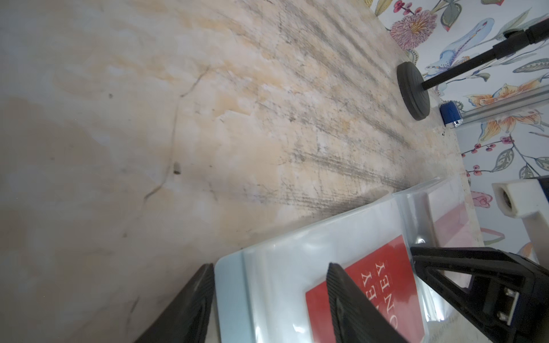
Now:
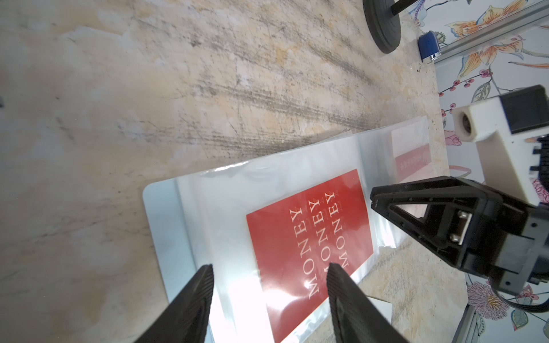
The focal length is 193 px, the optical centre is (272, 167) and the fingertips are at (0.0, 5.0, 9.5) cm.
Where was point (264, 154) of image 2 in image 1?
[330, 217]
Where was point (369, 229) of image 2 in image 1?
[417, 302]
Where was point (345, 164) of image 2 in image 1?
[391, 230]
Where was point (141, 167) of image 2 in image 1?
[256, 226]
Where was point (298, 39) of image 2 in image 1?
[356, 112]
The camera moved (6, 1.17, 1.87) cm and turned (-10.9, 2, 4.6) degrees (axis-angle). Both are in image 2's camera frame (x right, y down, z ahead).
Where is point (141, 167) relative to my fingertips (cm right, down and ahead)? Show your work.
Match in image 1: (256, 226)
Lens distortion: small
Corrected for the turn = (256, 226) rotated by (10.9, -2, -4.6) degrees = (253, 189)
Disparity in x = 253 - 141 = 112 px
Pixels from centre = 253 - 272 = -19 px
Depth = (focal length * move right - pixels from centre * move ahead) / disparity = (193 * 6 - (-19) * 1.87) / 112 = (1158 - (-35.53)) / 112 = 1193.53 / 112 = 10.7 cm
Right of the camera = (x - centre x) * depth / focal length = (141 - 272) * 10.7 / 193 = -7.3 cm
Down from the camera = (y - centre y) * depth / focal length = (167 - 167) * 10.7 / 193 = 0.0 cm
Offset = (right, down, depth) - fingertips = (-7.3, 0.0, 10.7) - (0.0, 5.0, 9.5) = (-7.3, -5.0, 1.2) cm
Between the fingers? no
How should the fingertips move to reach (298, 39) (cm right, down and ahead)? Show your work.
Match in image 1: (356, 112)
Lens distortion: small
Corrected for the turn = (356, 112) rotated by (10.9, -2, -4.6) degrees = (348, 64)
Disparity in x = 348 - 298 = 50 px
Pixels from centre = 348 - 272 = 76 px
Depth = (focal length * move right - pixels from centre * move ahead) / disparity = (193 * 6 - 76 * 1.87) / 50 = (1158 - 142.12) / 50 = 1015.88 / 50 = 20.3 cm
Right of the camera ~ 2.8 cm
Down from the camera ~ -12.6 cm
Offset = (right, down, depth) - fingertips = (2.8, -12.6, 20.3) - (0.0, 5.0, 9.5) = (2.8, -17.6, 10.8) cm
Between the fingers? no
